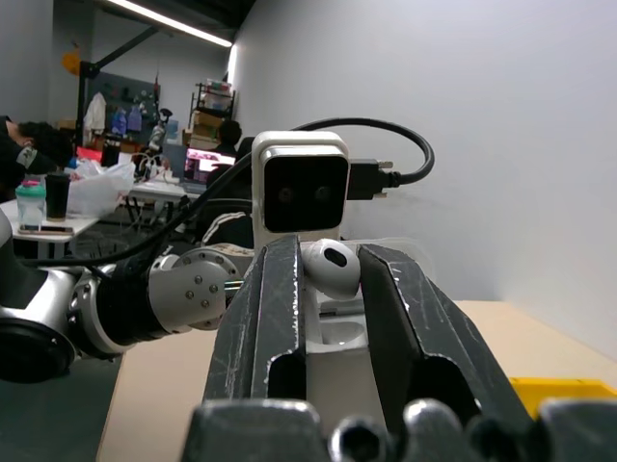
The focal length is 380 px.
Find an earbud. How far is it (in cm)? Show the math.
Location: (331, 264)
Endpoints: (331, 240), (331, 297)
Size in pixels = 297 - 240 = 57 px
Real size ≈ 1.5 cm
Depth = focal length * real size / size in pixels = 380 * 1.5 / 57 = 10.0 cm
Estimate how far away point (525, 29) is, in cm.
87.6
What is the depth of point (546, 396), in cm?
39.7
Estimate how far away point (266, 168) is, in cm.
17.4
